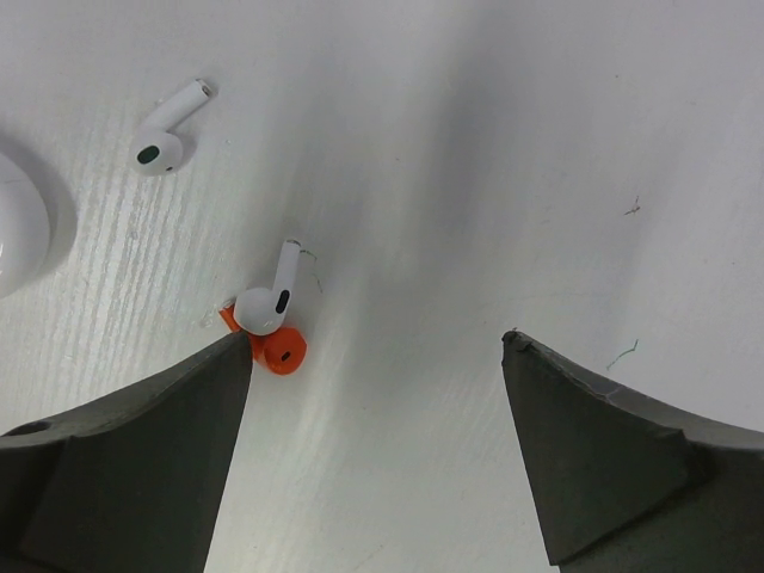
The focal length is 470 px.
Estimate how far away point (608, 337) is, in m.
0.186
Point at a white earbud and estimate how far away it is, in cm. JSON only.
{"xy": [155, 149], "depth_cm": 12.9}
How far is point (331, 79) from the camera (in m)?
0.146
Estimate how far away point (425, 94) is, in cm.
15.1
